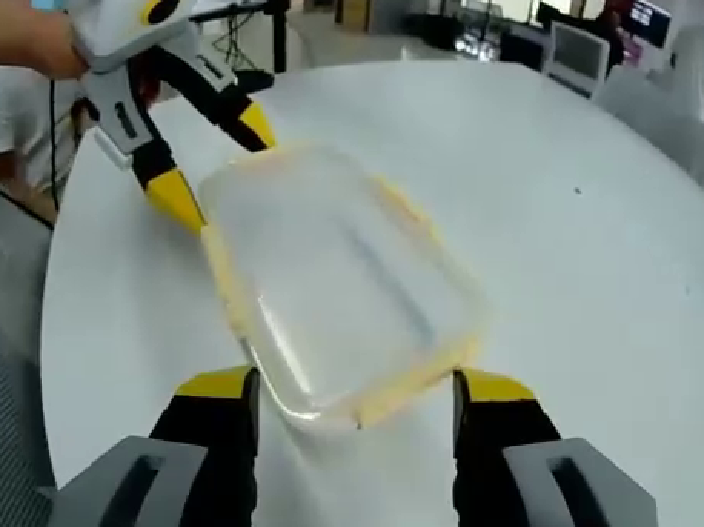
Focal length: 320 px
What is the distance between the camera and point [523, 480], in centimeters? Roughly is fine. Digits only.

5

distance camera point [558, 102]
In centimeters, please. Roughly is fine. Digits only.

59

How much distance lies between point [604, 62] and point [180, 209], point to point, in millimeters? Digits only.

2424

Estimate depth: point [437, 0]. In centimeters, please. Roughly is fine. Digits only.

378

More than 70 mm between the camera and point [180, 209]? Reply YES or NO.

YES

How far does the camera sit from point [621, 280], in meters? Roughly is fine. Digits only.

0.25

